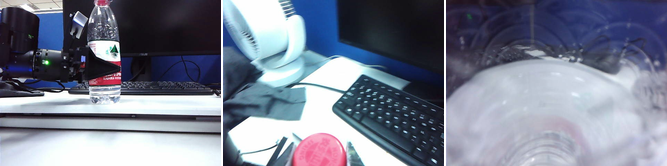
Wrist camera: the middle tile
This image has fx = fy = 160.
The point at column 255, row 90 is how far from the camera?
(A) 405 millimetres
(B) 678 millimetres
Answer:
(A) 405 millimetres
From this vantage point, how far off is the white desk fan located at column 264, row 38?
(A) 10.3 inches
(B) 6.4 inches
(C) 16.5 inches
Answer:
(C) 16.5 inches
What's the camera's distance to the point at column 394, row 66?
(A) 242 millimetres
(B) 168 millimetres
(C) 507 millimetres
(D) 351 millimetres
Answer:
(C) 507 millimetres
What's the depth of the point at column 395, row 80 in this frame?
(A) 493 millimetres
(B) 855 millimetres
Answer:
(A) 493 millimetres
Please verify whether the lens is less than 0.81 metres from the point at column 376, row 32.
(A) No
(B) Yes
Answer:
(B) Yes
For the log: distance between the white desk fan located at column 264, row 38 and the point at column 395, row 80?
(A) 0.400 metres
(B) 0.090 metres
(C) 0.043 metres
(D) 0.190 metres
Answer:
(A) 0.400 metres
